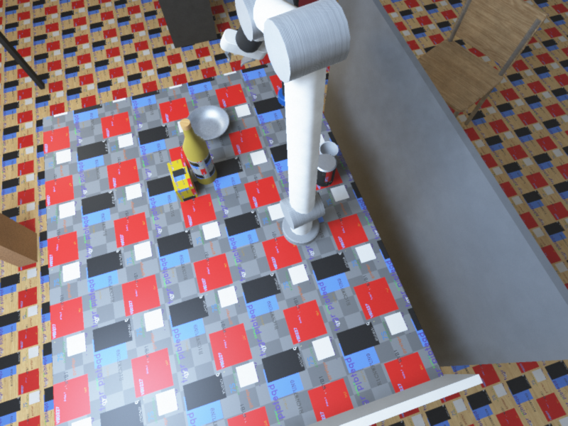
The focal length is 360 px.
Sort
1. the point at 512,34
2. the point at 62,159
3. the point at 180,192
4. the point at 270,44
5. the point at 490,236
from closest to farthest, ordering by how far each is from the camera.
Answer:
the point at 270,44, the point at 490,236, the point at 180,192, the point at 62,159, the point at 512,34

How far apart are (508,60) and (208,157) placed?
1883 mm

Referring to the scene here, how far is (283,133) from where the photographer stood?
1383 mm

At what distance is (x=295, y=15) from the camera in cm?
51.7

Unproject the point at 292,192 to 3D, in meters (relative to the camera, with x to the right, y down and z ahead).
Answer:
(0.022, -0.053, 0.938)

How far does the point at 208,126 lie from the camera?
139.7 cm

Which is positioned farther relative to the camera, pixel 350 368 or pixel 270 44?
pixel 350 368

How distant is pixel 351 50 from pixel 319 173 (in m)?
0.56

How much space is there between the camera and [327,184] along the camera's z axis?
126.9 centimetres

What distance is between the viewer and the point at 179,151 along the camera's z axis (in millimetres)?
1355

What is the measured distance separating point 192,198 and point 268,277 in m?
0.40

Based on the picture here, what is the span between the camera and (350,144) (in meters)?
1.72

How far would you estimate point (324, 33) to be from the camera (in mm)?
520

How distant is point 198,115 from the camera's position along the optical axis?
1.40 meters

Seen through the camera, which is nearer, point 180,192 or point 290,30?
point 290,30

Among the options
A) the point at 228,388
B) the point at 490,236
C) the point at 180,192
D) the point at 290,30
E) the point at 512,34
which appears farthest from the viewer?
the point at 512,34

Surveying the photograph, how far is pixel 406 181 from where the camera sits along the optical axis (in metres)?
1.27

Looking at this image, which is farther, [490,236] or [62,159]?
[62,159]

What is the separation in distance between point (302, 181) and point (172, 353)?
65.3 centimetres

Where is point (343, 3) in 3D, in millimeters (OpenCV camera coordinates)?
(226, -798, 1353)

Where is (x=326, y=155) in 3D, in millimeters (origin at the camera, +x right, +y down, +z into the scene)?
(143, -194, 1207)

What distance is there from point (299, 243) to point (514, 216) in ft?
1.97

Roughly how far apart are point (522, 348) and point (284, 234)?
72.4 centimetres
